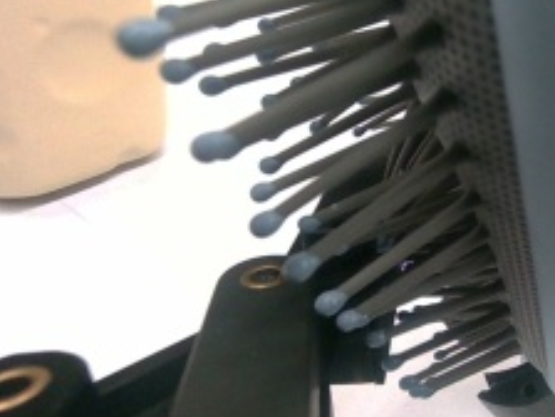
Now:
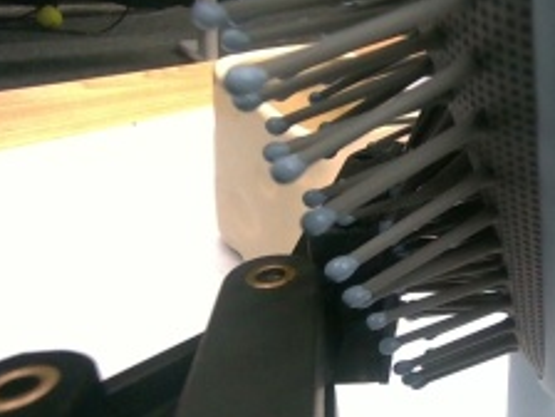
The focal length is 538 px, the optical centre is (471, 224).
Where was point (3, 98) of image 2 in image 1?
out of view
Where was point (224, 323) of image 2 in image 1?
on the gripper
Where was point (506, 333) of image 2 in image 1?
on the gripper
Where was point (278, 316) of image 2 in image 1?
on the gripper
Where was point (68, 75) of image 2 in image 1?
out of view
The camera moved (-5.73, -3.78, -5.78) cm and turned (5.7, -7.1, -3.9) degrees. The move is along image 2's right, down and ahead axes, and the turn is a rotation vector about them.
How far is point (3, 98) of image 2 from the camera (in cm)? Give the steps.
In image 1: out of view, so can't triangulate
Estimated depth ~ 37.8 cm
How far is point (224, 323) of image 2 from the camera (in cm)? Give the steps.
In image 1: it moves with the camera, so can't triangulate
Estimated depth ~ 7.0 cm
